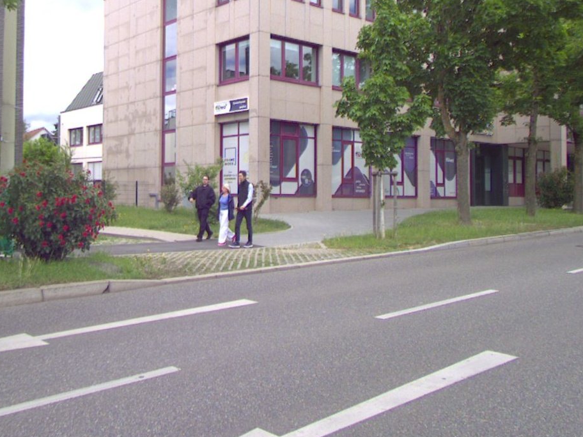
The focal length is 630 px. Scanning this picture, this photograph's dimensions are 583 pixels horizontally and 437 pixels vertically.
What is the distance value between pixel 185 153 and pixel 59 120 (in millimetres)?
39706

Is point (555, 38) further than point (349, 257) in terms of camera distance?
Yes

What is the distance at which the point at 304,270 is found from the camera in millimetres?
10659

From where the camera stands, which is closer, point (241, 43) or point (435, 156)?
point (241, 43)

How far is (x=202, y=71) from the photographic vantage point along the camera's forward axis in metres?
27.1

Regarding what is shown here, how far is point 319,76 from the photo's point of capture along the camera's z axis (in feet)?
90.2

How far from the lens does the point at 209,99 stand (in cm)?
2676

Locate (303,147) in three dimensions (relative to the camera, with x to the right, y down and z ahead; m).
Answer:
(0.45, -2.86, 27.10)

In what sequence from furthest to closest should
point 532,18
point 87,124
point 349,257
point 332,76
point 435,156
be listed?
1. point 87,124
2. point 435,156
3. point 332,76
4. point 532,18
5. point 349,257

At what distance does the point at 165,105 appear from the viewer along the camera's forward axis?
2932 centimetres

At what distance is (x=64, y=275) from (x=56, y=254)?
69.7 inches

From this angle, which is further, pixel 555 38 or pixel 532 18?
pixel 555 38

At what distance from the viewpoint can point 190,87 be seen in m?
27.7

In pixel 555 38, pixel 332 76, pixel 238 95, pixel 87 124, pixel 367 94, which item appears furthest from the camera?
pixel 87 124

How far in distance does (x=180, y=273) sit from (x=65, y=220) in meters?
1.97

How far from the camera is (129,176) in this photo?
31.2 metres

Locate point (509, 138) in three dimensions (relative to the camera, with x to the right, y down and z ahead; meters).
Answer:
(11.81, -4.34, 38.22)

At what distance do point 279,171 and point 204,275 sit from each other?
16.9 metres

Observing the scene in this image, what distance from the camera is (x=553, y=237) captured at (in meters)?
18.5

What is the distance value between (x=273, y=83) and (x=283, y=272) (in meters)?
16.3

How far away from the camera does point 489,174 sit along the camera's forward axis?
38719 millimetres

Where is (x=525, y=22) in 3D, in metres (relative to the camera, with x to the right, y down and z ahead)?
(6.89, -5.73, 20.59)

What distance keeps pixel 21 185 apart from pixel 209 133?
1842 centimetres
